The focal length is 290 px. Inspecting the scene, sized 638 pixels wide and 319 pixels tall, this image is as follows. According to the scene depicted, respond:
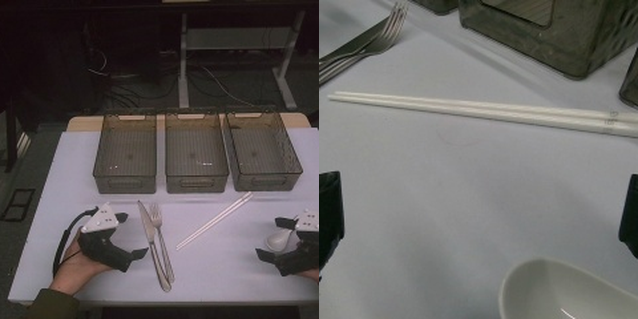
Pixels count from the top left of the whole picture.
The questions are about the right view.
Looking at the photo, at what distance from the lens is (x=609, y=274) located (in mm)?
139

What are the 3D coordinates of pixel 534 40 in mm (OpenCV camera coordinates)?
(46, -97, 241)

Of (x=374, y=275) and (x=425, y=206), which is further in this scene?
(x=425, y=206)

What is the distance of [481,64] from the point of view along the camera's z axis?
0.837ft

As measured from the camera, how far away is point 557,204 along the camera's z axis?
6.46 inches

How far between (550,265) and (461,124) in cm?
11.7

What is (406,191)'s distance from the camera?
0.173 metres

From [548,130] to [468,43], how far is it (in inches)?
5.30

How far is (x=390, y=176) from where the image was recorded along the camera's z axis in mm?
180

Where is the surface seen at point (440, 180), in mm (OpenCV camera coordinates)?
(-24, 13, 177)

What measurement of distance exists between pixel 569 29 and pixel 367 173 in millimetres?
174

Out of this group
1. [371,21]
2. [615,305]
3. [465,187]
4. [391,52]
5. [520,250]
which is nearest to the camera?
[615,305]

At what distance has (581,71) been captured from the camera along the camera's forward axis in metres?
0.228

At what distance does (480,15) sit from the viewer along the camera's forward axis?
272 mm

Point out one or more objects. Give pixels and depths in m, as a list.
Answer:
- spoon [576,293]: 0.125 m

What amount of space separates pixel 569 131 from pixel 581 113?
0.061ft

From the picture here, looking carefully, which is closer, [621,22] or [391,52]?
[621,22]

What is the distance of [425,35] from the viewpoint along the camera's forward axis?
0.295 metres
